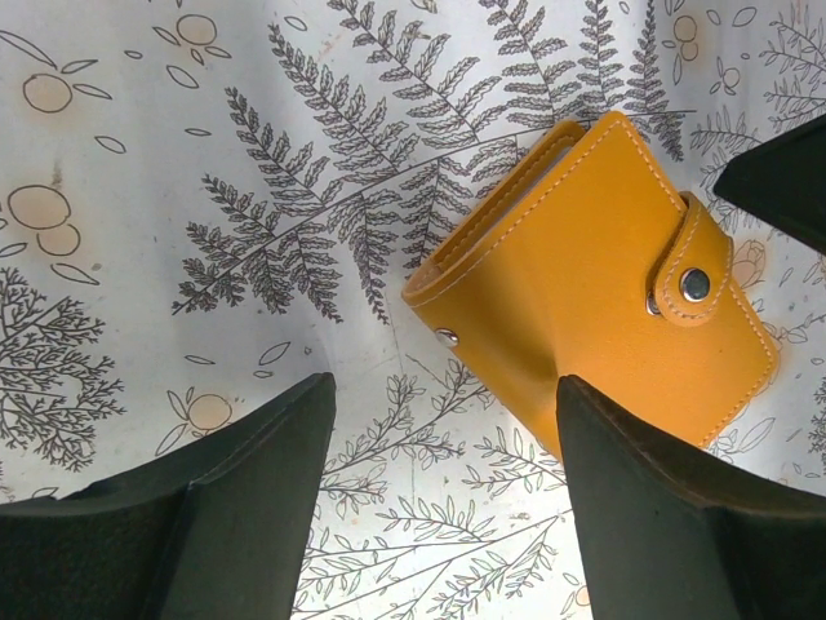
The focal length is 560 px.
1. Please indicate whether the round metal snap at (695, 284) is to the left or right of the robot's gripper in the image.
Right.
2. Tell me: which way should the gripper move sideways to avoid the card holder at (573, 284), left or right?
Left.
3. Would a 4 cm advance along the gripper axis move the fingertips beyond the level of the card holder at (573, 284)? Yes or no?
Yes.
